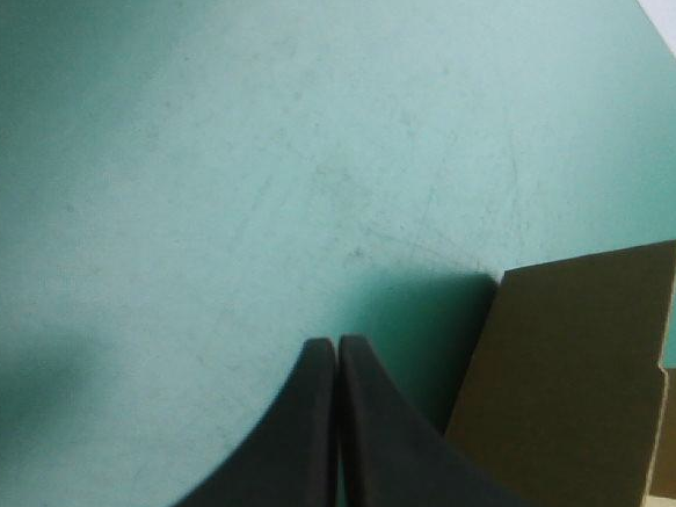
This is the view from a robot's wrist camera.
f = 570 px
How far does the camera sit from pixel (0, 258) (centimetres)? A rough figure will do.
19 centimetres
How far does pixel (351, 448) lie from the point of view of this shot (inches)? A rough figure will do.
4 inches
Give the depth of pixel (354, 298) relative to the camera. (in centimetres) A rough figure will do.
28 centimetres
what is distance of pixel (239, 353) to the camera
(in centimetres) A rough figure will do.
24 centimetres
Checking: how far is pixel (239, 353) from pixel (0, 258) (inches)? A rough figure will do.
4 inches
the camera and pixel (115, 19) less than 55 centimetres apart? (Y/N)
Y
